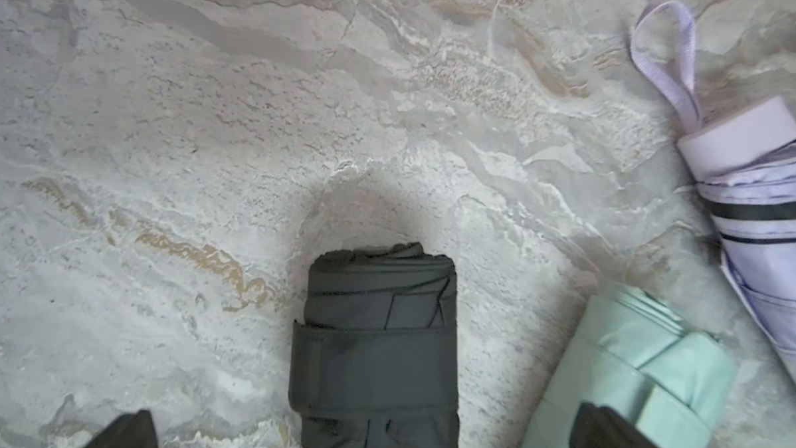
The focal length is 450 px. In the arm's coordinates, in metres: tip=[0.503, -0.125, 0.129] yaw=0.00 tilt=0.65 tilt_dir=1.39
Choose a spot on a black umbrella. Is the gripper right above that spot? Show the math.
Black umbrella: at (375, 385)
Spot straight below the gripper: (334, 347)
Error right in the picture ≈ 0.016 m
Error up in the picture ≈ -0.013 m
Picture right, in the arm's axes = (cos(yaw), sin(yaw)) = (cos(0.00), sin(0.00)) = (1.000, 0.000)
Picture up, in the arm's axes = (-sin(yaw), cos(yaw)) = (0.000, 1.000)
Move = error right × picture right + error up × picture up = 0.016 × (1.000, 0.000) + (-0.013) × (0.000, 1.000) = (0.016, -0.013) m
New position = tip + move = (0.503, -0.125) + (0.016, -0.013) = (0.519, -0.138) m
Distance to move = √(0.016² + (-0.013)²) = 0.021 m
Lined up (within 0.02 m)? 0.021 ≥ 0.02, so no
